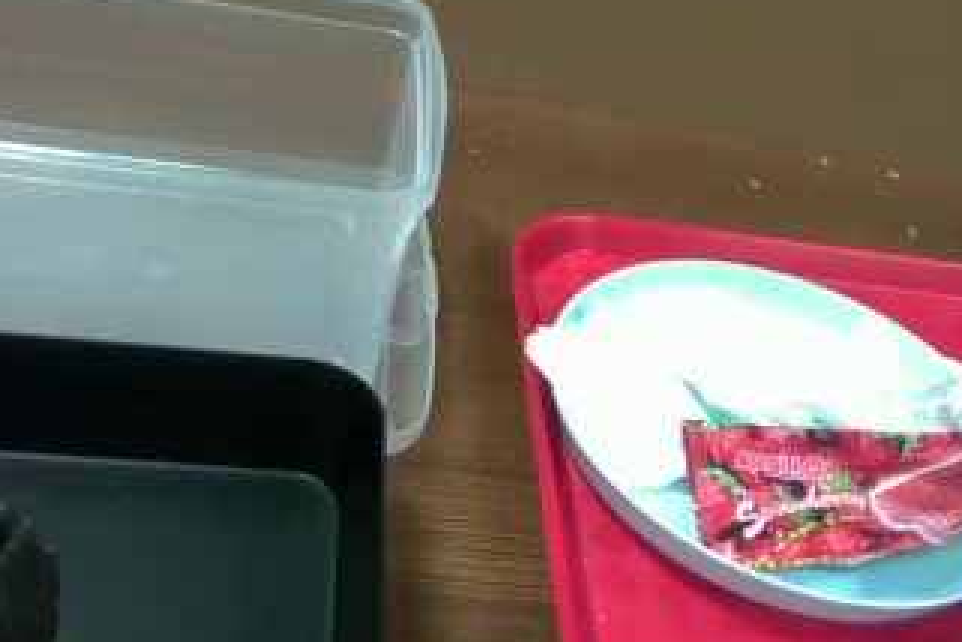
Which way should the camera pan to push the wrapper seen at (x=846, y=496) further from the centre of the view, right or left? Left.
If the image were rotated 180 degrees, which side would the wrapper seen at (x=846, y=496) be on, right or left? Left.
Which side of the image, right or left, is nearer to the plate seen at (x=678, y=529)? Right.
